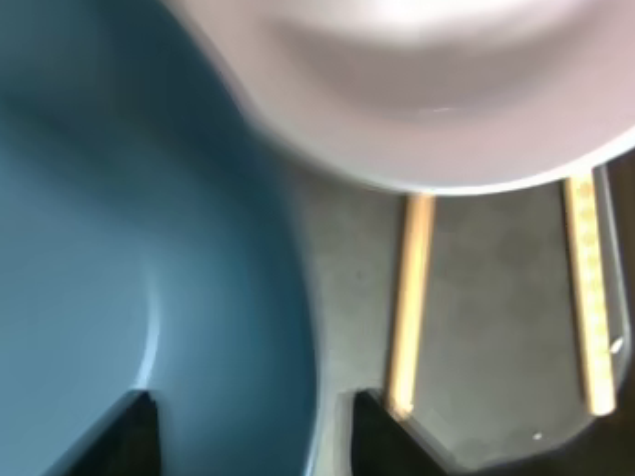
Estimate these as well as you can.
| the white bowl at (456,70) sideways correction | 6 centimeters to the right |
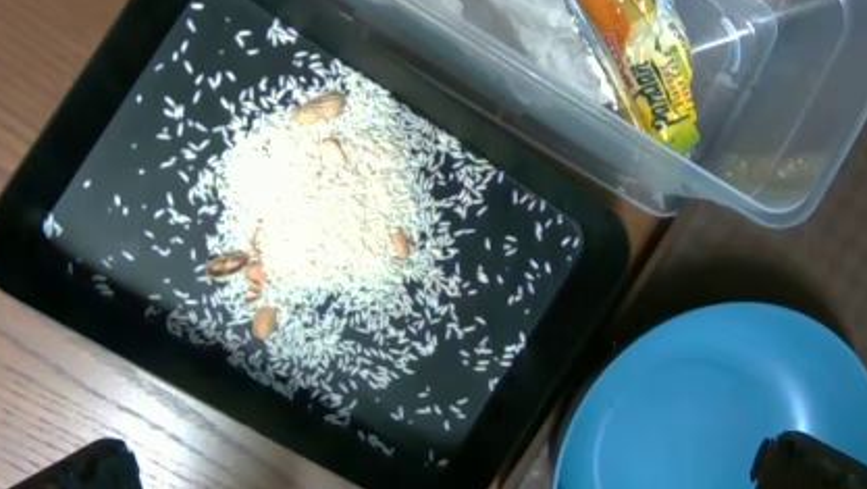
| the black tray at (30,265) sideways correction | 21 centimeters to the left |
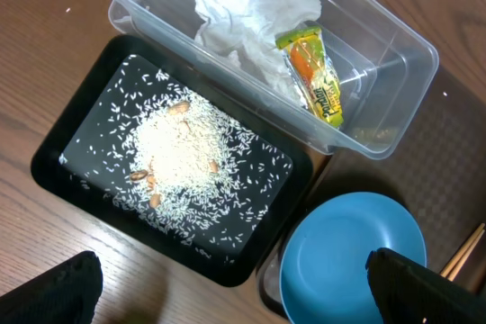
| the snack wrapper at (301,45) sideways correction | 8 centimeters to the right |
